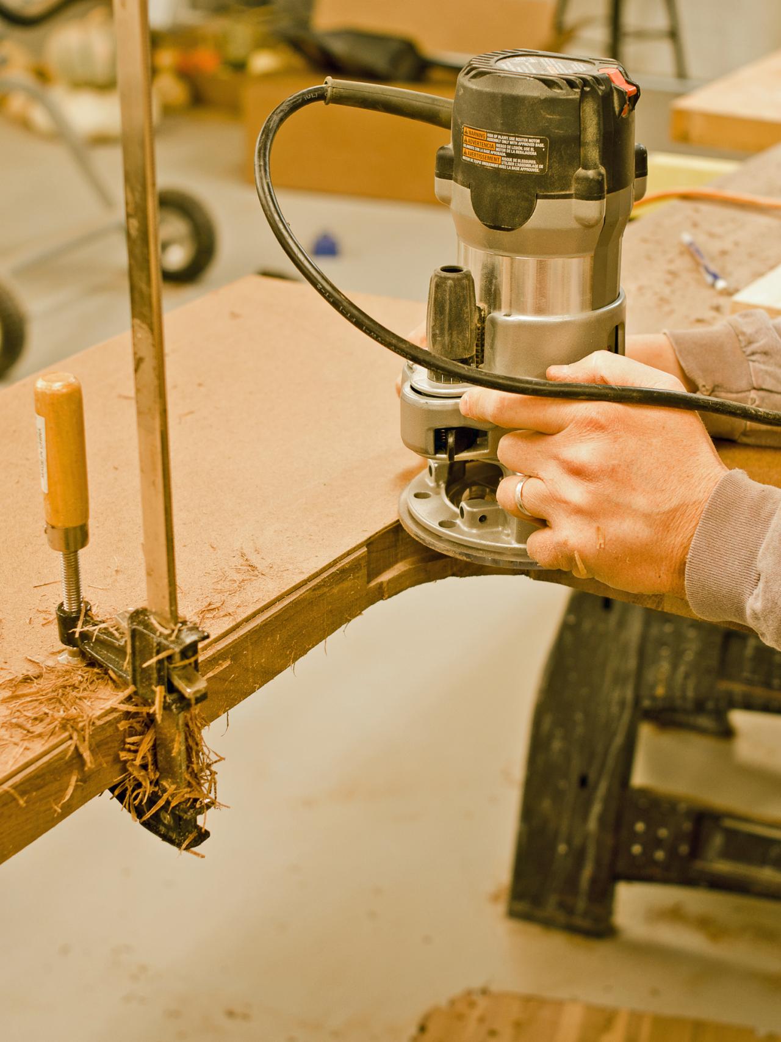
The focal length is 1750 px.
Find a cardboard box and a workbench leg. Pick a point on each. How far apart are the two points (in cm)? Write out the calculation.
Cardboard box: at (345, 143), depth: about 363.4 cm
Workbench leg: at (578, 768), depth: about 160.5 cm
Offset in the image plane: about 104.6 cm
Depth offset = 363.4 - 160.5 = 202.9 cm
Total distance = sqrt(offset in the image plane^2 + depth offset^2) = sqrt(104.6^2 + 202.9^2) = 228.3 cm
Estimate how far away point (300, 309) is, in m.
1.326
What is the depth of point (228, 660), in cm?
92.3
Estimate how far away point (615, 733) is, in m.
1.605
